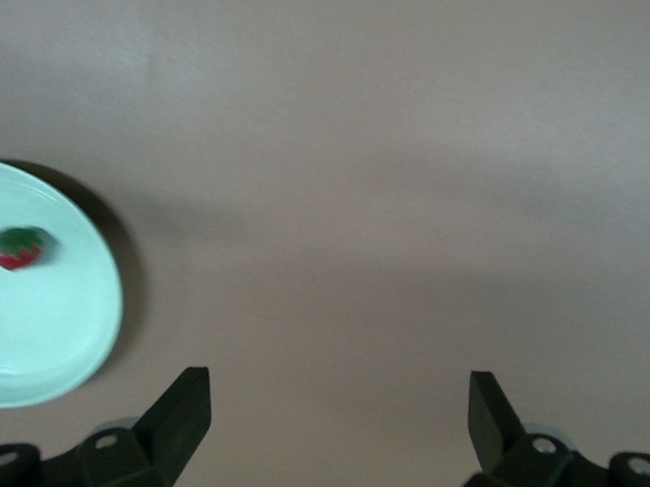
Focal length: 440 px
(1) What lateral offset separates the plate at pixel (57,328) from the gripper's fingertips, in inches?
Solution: Around 9.5 in left.
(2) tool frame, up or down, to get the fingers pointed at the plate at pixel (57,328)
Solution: It's down in the gripper's frame.
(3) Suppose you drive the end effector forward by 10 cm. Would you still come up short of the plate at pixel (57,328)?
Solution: yes
